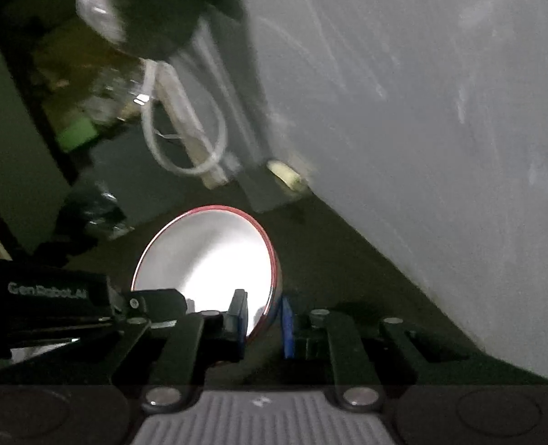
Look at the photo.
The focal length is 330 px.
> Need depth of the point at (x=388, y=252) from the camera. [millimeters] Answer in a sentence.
The point at (x=388, y=252) is at a depth of 293 mm.
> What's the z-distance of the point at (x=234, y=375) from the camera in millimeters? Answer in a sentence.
The distance from the camera to the point at (x=234, y=375) comes out to 241 mm.
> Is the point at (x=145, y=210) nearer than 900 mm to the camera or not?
no
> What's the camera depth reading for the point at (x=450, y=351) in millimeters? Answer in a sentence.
From where the picture was taken, the point at (x=450, y=351) is about 69 mm away.
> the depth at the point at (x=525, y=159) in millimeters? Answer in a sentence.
In this image, the depth of the point at (x=525, y=159) is roughly 102 mm.
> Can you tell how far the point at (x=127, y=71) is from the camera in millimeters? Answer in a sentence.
The range from the camera to the point at (x=127, y=71) is 1804 mm.
